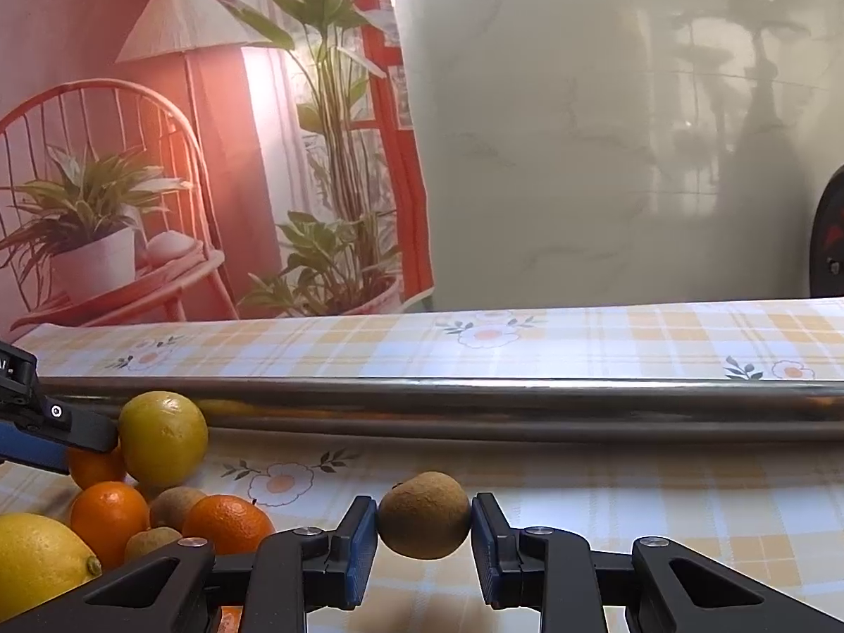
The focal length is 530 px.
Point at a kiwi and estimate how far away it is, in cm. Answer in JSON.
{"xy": [426, 513], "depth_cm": 13.1}
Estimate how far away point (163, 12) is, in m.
0.596
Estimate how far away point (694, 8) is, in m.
0.872
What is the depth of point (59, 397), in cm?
30.3
